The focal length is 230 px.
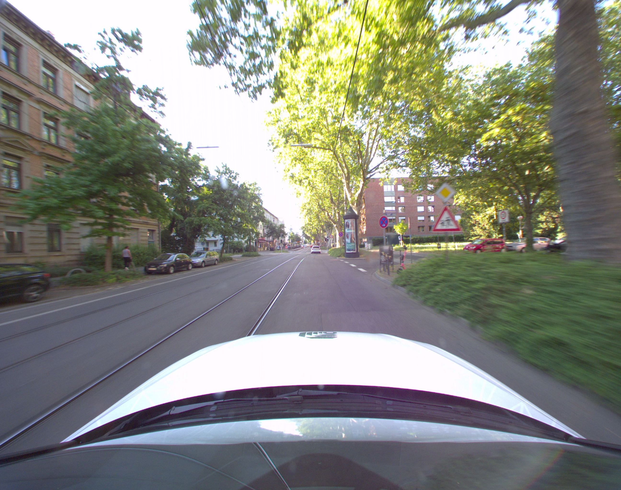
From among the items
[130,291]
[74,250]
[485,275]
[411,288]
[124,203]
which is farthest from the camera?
[74,250]

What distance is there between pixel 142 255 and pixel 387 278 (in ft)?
70.3

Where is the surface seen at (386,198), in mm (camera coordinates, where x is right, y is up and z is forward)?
(21517, 13331, 69536)

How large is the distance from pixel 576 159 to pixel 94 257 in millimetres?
23788

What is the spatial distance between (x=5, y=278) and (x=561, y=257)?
15.1m

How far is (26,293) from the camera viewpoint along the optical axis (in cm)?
806

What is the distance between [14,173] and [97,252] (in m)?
5.93

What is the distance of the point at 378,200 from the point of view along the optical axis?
6931cm

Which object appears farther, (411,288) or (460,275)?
(411,288)

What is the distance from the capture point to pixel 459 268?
5331mm

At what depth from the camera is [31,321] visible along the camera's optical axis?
5.32m

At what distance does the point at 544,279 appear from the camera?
3.74m

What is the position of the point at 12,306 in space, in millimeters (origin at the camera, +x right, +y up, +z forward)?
(-9897, -2045, 7603)

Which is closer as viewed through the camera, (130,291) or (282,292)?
(282,292)

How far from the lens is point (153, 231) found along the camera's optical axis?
81.2 feet

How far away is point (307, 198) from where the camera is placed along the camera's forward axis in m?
31.0

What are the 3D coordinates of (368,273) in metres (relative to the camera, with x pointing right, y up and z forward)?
(2.62, -1.45, 11.43)

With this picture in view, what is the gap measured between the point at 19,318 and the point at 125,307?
2.25 meters

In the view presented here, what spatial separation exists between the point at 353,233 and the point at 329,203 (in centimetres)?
2012

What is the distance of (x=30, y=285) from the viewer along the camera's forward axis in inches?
323

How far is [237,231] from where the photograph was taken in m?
31.7

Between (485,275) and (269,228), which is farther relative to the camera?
(269,228)

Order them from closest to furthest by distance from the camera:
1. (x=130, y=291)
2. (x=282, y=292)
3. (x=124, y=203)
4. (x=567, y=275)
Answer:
(x=567, y=275), (x=282, y=292), (x=130, y=291), (x=124, y=203)
